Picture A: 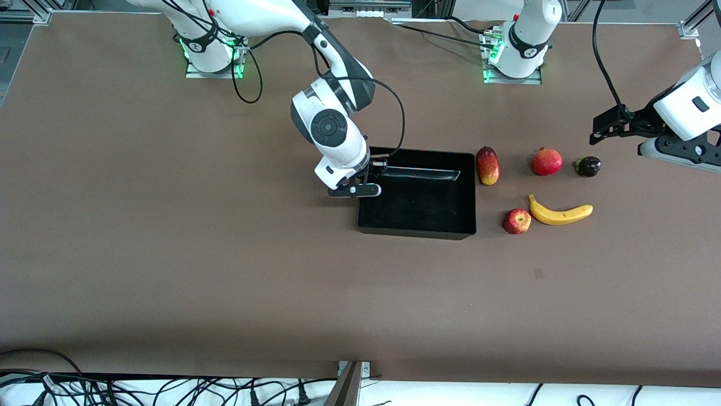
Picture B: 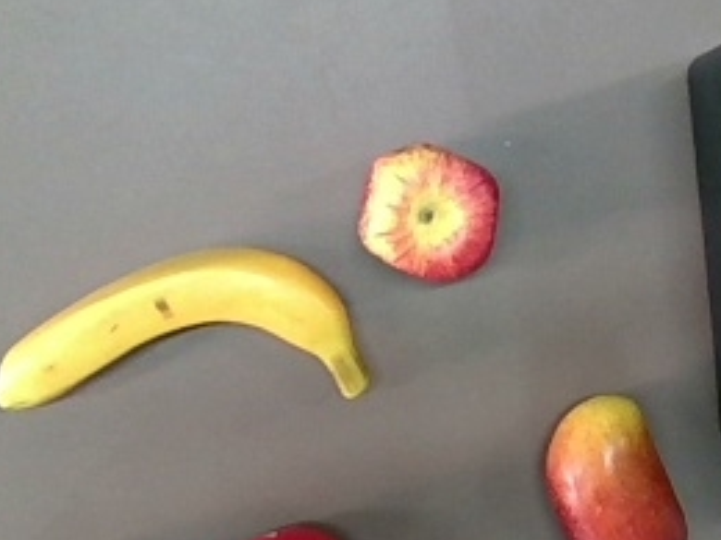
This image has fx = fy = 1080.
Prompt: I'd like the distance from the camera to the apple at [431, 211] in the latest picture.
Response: 0.505 m

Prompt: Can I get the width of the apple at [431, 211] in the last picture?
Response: 0.064 m

